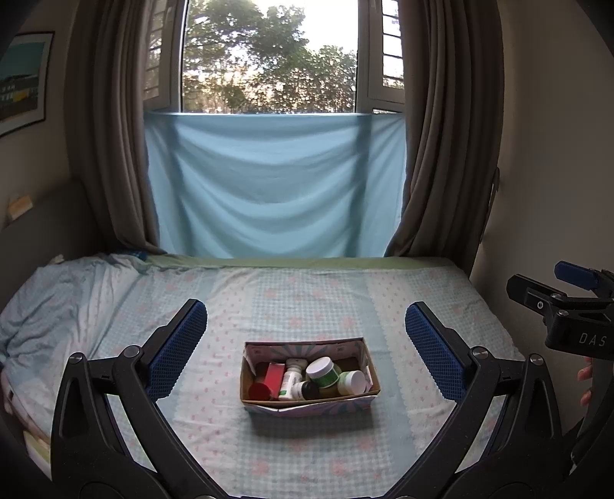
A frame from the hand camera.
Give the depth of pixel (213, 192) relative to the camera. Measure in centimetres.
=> It's roughly 108.7 cm from the lens.
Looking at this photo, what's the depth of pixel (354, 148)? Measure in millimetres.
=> It's about 1015 mm away.
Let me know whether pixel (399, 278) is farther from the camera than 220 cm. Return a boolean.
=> false
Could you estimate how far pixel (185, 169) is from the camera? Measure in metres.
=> Around 1.022 m.
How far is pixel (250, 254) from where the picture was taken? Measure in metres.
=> The depth is 1.254 m.
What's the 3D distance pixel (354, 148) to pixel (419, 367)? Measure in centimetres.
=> I get 91.3 cm.
